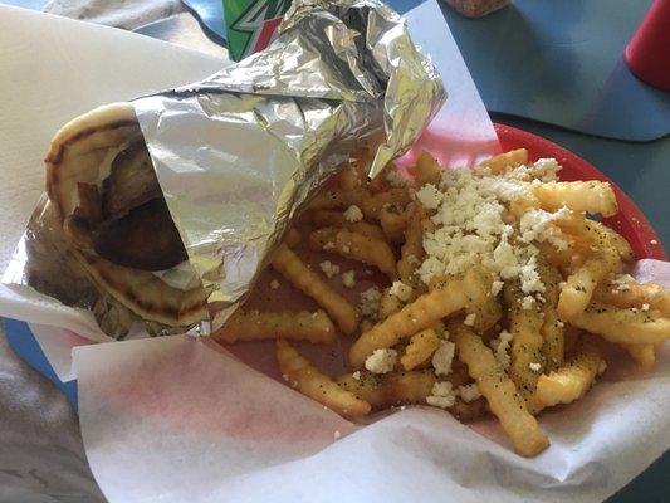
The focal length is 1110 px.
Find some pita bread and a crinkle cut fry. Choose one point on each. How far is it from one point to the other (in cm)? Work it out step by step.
Pita bread: pixel (92, 167), depth ≈ 50.9 cm
Crinkle cut fry: pixel (422, 313), depth ≈ 49.5 cm
Offset across the image ≈ 16.4 cm
Depth offset = 50.9 − 49.5 = 1.4 cm
Total distance = √(offset across the image² + depth offset²) = √(16.4² + 1.4²) = 16.5 cm
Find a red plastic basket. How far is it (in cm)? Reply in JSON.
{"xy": [587, 171], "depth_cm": 59.9}
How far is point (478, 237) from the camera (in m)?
0.526
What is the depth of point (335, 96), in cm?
51.9
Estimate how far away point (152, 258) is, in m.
0.519
